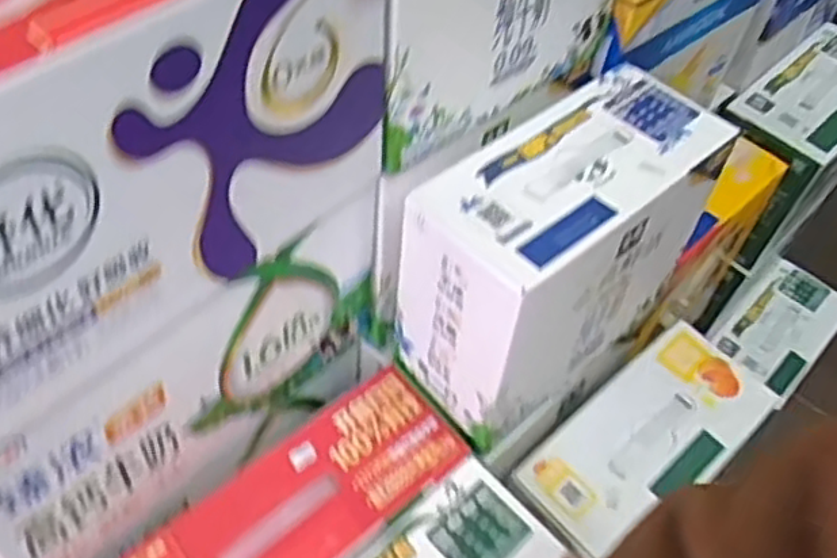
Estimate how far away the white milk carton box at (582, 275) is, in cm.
71.6
